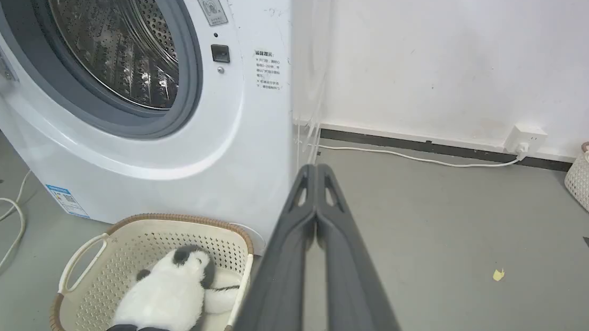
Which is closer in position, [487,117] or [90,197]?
[90,197]

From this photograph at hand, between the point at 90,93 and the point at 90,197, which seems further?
the point at 90,197

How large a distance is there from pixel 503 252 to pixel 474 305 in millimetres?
195

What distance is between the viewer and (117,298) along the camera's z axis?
538 millimetres

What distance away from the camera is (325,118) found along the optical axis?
3.055ft

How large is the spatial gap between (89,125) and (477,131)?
3.478 feet

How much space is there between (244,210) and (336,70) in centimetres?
54.8

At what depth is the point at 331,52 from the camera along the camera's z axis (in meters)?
0.780

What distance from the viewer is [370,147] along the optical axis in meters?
0.944

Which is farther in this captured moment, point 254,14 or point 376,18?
point 376,18

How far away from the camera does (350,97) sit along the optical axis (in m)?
0.859

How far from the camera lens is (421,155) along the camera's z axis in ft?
2.989

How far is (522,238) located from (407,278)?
0.372 meters

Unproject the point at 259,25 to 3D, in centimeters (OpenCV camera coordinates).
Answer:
(-3.8, -15.4, 28.0)

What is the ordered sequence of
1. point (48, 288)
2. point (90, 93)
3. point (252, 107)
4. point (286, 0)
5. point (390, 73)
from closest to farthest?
point (286, 0)
point (252, 107)
point (90, 93)
point (48, 288)
point (390, 73)

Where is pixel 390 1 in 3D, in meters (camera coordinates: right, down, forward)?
(0.256, -0.443, 0.661)

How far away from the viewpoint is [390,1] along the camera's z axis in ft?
2.170

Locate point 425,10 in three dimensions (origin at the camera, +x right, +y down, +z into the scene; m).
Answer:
(0.352, -0.419, 0.658)

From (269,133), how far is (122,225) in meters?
0.378

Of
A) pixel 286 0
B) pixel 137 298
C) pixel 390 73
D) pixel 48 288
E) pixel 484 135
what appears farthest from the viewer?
pixel 484 135

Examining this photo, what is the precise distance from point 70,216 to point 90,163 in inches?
12.94

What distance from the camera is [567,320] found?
0.514 m

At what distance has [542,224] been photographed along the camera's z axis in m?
0.698
